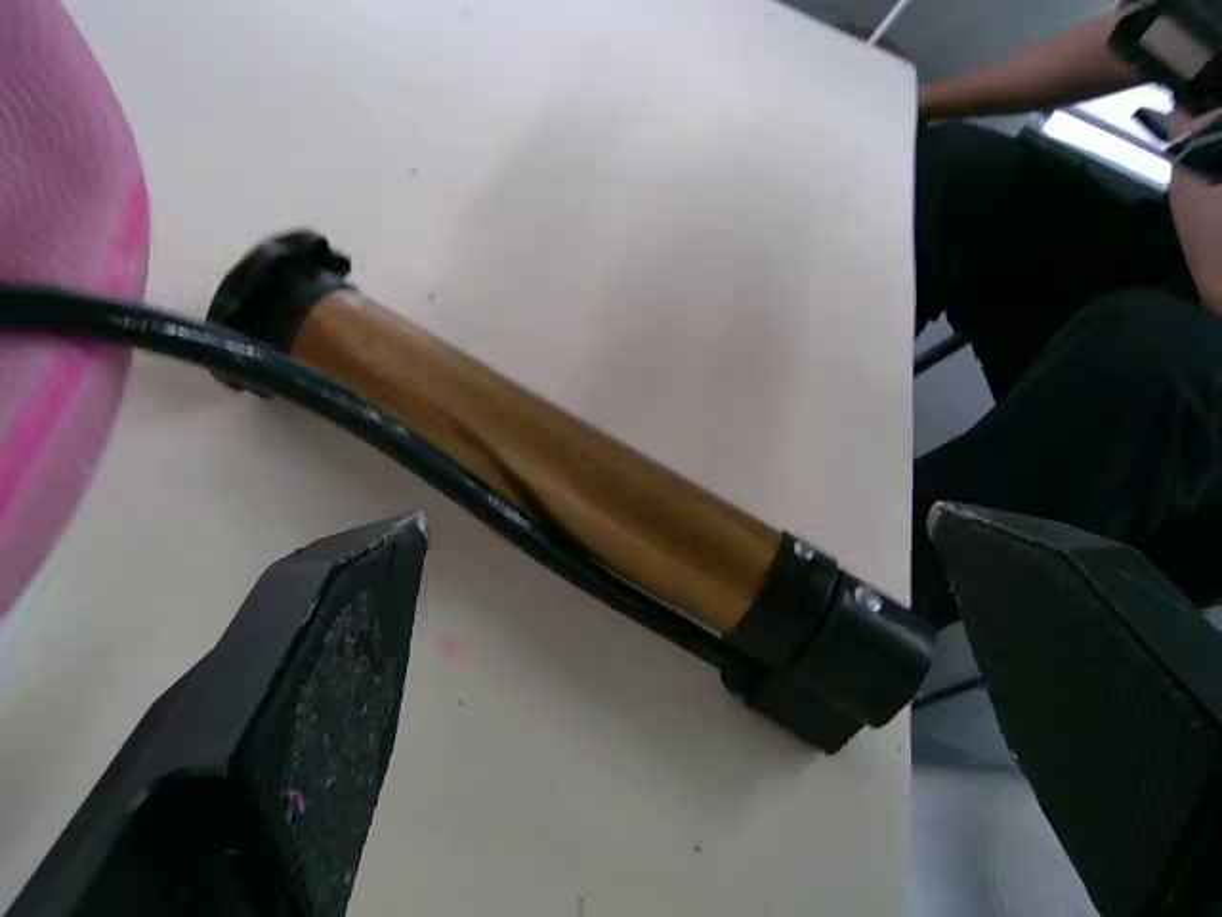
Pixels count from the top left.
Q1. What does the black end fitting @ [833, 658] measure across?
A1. 4.2 centimetres.

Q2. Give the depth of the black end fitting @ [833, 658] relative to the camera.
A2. 17.1 centimetres.

